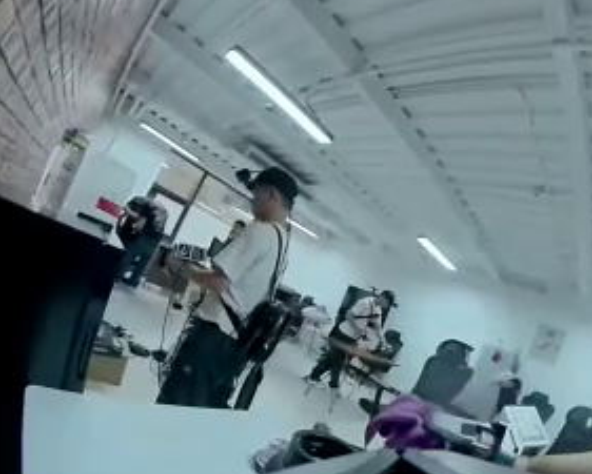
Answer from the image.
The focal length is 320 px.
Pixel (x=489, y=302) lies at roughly 387.8 cm from the camera.
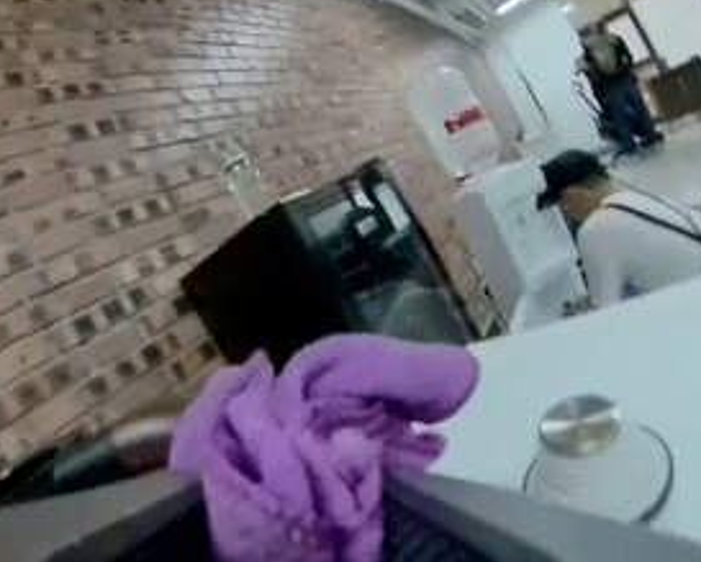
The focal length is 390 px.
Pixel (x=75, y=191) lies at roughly 70.8 cm from the camera.
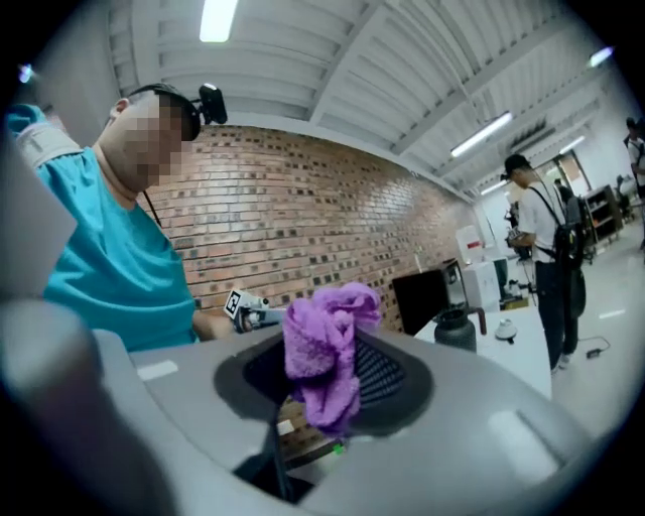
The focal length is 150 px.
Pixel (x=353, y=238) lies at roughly 108.9 cm from the camera.
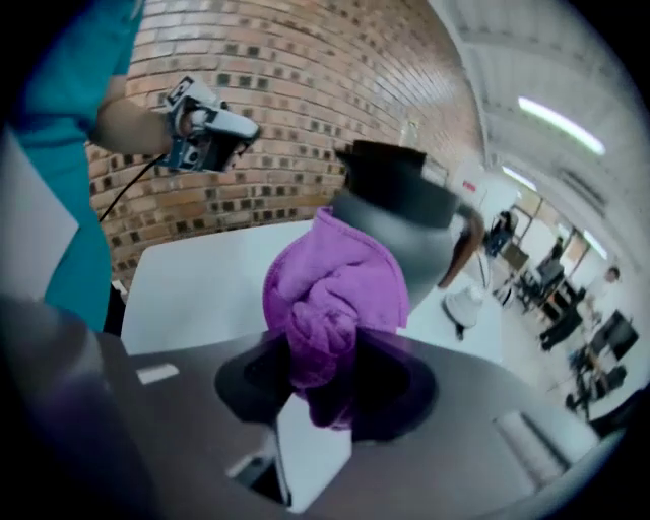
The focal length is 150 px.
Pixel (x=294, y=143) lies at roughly 56.2 cm from the camera.
